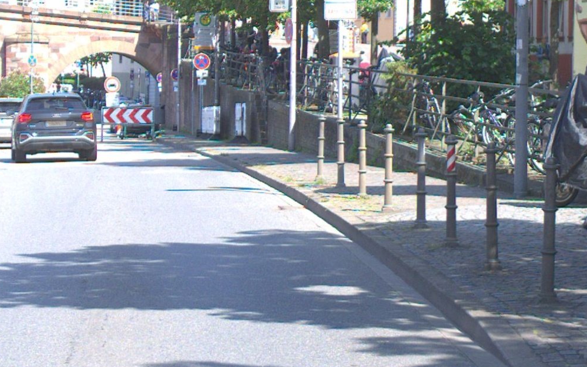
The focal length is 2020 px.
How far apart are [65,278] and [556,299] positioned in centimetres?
446

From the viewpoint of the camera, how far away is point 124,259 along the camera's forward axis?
55.3 ft

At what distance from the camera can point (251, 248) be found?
59.2 ft

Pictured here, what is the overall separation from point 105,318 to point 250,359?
205 cm

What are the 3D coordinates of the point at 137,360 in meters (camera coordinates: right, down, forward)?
(-0.85, 0.95, 10.96)

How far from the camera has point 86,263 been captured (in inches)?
648

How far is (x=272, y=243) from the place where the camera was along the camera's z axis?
18.3 m

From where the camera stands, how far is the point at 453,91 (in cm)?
3449

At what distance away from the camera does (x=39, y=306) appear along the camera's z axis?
13.4 m

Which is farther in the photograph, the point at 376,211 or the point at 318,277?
the point at 376,211

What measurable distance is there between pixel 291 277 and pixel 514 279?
2.14 meters

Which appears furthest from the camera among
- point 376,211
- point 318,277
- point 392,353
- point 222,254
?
point 376,211

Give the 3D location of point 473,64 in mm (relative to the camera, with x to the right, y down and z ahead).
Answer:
(3044, -2007, 34348)

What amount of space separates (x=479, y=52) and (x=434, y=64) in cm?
81

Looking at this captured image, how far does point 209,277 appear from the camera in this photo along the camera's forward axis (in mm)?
15341

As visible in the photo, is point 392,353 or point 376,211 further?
point 376,211

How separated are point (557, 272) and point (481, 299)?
5.22ft

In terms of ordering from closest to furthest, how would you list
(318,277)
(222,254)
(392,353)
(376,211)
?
(392,353)
(318,277)
(222,254)
(376,211)

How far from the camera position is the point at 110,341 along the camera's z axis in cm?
1189

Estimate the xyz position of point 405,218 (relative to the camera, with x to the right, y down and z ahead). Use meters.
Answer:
(1.07, 0.33, 19.51)

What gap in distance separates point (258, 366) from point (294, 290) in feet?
12.2

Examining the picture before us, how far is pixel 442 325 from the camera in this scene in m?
12.3
